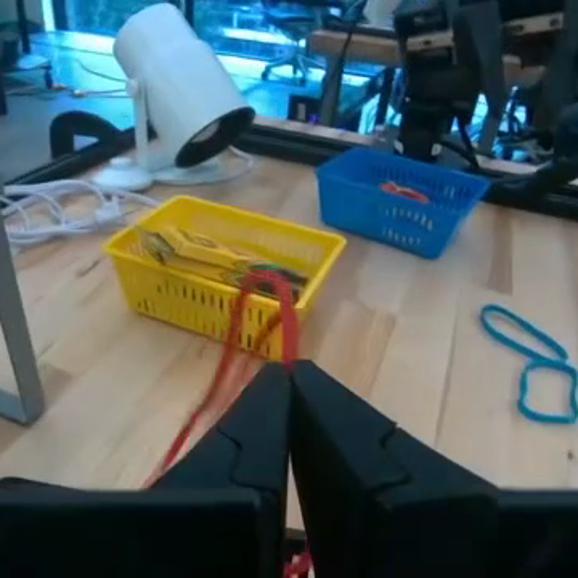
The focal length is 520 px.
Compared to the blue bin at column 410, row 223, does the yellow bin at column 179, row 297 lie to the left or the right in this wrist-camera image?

left

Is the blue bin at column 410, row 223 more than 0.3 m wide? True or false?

False

